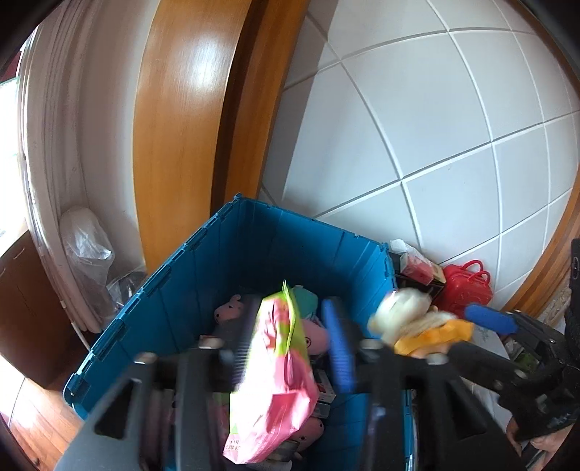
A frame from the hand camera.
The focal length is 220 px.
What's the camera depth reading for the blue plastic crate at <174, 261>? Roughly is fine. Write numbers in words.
thirty-two centimetres

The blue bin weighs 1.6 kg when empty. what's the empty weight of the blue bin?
1.6 kg

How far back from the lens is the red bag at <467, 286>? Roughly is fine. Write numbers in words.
sixty-seven centimetres

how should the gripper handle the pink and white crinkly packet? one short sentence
Pinch it gently so the thin packaging doesn't get crushed or torn.

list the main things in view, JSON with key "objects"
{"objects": ["blue bin", "pink and white packet", "red bag", "clear plastic bag", "curtain", "black gripper", "white padded panel with wood trim"]}

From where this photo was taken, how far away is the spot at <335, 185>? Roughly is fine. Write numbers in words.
seventy centimetres

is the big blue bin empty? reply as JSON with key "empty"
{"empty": false}

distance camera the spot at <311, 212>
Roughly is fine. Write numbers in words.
seventy-seven centimetres

